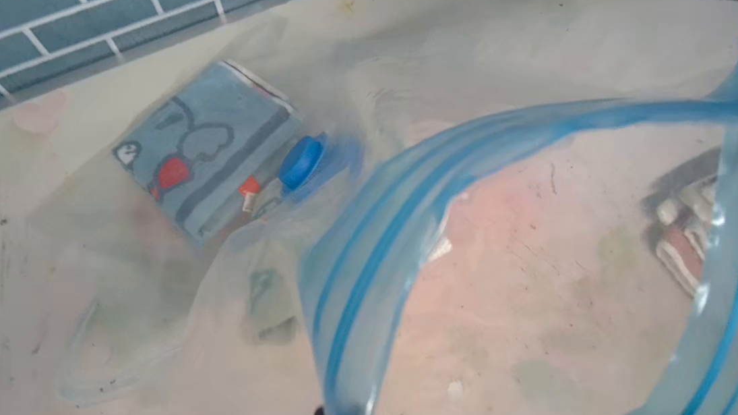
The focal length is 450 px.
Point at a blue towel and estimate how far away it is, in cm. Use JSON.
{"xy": [195, 149], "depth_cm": 42.2}
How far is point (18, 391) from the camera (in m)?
0.34
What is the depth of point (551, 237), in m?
0.37
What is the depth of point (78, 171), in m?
0.42
